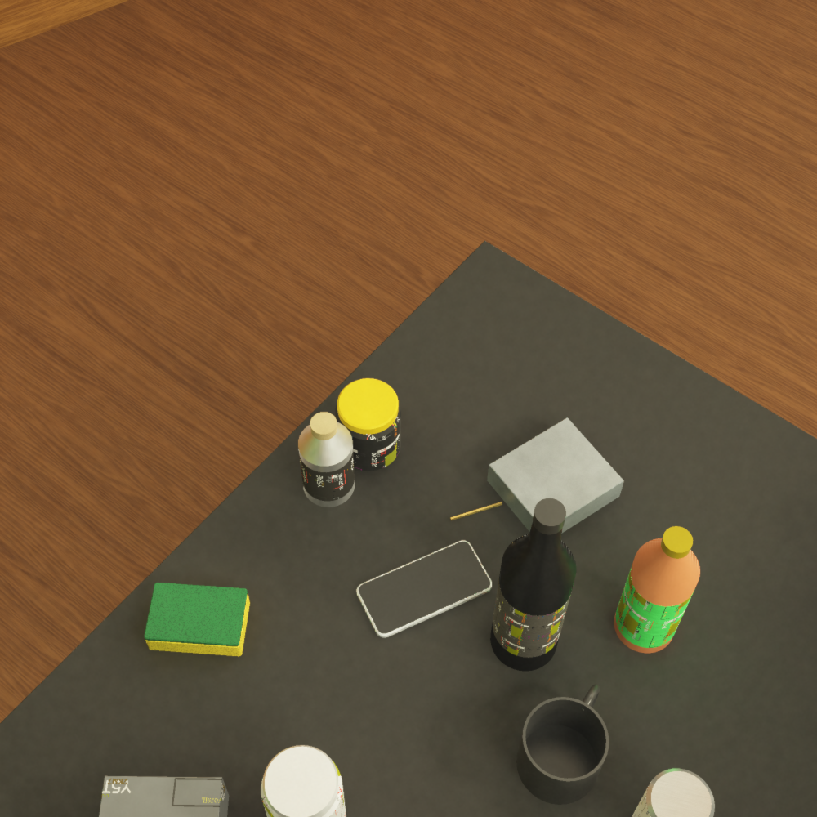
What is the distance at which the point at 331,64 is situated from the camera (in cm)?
322.1

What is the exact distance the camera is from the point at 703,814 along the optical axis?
1.223m

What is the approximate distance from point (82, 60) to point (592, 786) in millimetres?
2484

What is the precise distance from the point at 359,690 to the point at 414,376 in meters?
0.429

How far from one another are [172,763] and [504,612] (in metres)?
0.392

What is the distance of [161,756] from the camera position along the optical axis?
137.3 centimetres

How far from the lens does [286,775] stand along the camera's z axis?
123.4 centimetres

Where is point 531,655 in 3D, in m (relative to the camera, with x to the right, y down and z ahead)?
(0.134, 0.270, 1.392)

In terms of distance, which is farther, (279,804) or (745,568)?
(745,568)

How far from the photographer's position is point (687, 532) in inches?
50.80

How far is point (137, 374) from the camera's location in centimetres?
269.5

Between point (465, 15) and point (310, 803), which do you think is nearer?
point (310, 803)

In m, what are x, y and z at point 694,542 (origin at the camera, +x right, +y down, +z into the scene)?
(0.341, 0.159, 1.520)

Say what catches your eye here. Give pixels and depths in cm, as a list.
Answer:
- bottle (533, 591): 126.9 cm
- jar (371, 422): 149.3 cm

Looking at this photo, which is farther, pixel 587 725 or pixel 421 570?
pixel 421 570

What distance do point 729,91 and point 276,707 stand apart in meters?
2.299

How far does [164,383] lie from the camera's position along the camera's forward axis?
2683 millimetres

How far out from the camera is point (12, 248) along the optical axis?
288.2 centimetres
